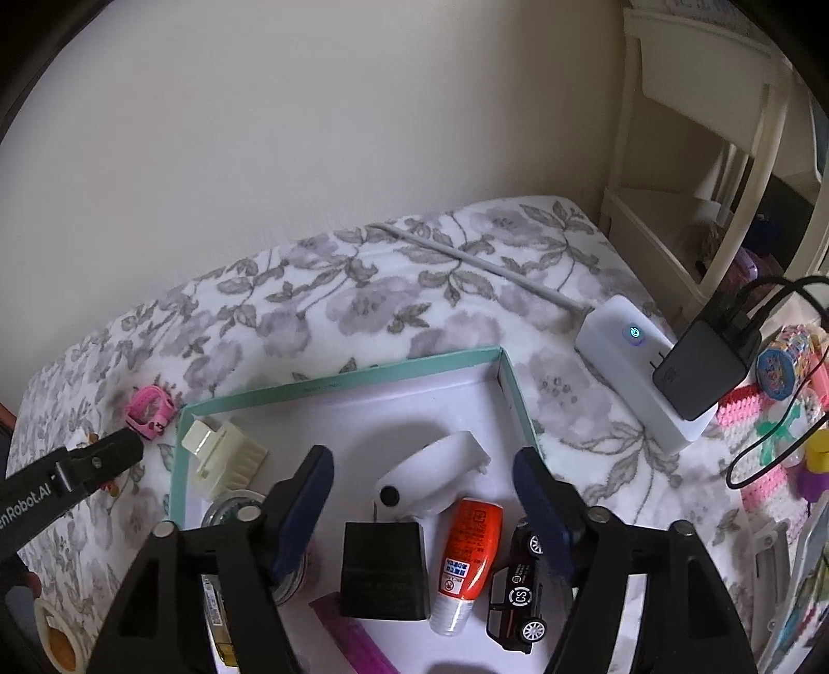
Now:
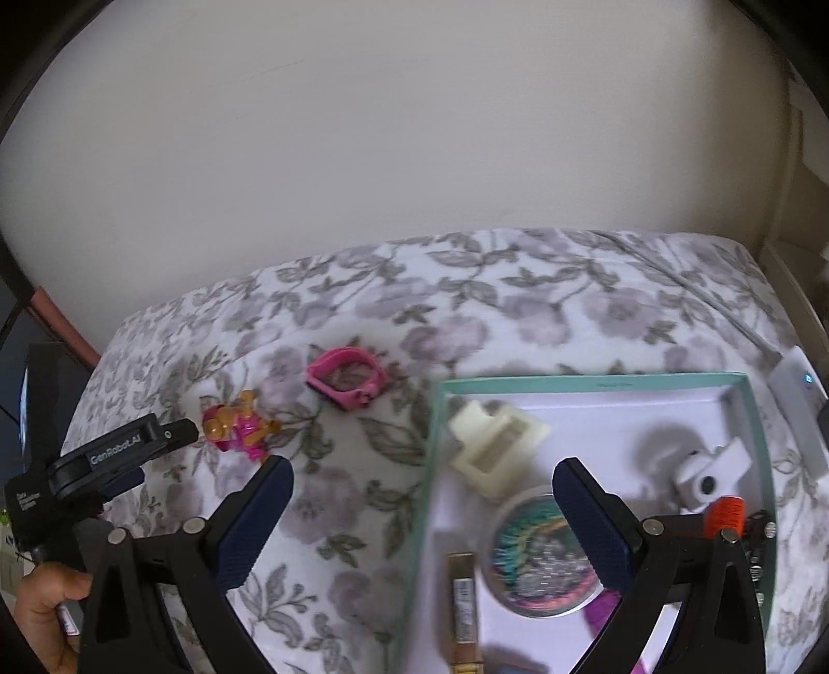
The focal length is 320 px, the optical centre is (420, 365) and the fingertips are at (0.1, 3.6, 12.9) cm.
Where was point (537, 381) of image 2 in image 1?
[247, 396]
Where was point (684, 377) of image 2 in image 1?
[412, 364]
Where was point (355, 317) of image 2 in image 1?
[160, 357]
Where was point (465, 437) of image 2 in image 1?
[197, 452]
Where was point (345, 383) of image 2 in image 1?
[150, 416]
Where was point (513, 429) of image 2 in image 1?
[225, 441]
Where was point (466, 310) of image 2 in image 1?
[229, 336]
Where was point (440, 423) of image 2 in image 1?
[179, 442]
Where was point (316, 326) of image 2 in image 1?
[137, 369]
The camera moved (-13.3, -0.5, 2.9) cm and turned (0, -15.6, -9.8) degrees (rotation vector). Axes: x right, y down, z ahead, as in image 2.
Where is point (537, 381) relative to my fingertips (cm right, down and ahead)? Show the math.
Same point in image 1: (247, 396)
Lens distortion: too large to triangulate
Depth by eye: about 18.6 cm
Right of the camera: about 7.1 cm
Down from the camera: about 1.0 cm
Offset = (right, down, depth) - fingertips = (7.1, 1.0, 18.6) - (0.1, 3.6, 12.9) = (7.0, -2.6, 5.7) cm
Between the fingers? no
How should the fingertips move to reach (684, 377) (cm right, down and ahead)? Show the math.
Same point in image 1: (412, 364)
Lens distortion: too large to triangulate
Depth by eye: about 15.8 cm
Right of the camera: about 17.4 cm
Down from the camera: about 0.8 cm
Offset = (right, down, depth) - fingertips = (17.4, 0.8, 15.8) - (0.1, 3.6, 12.9) = (17.3, -2.8, 2.9) cm
Between the fingers? no
